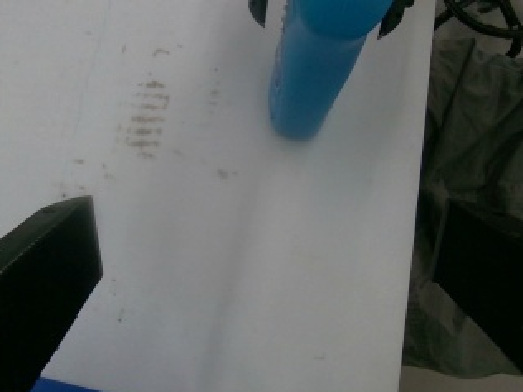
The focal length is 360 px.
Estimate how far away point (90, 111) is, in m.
0.320
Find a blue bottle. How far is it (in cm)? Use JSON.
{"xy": [330, 25], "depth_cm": 16.9}
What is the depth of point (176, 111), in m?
0.317
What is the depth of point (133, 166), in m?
0.309
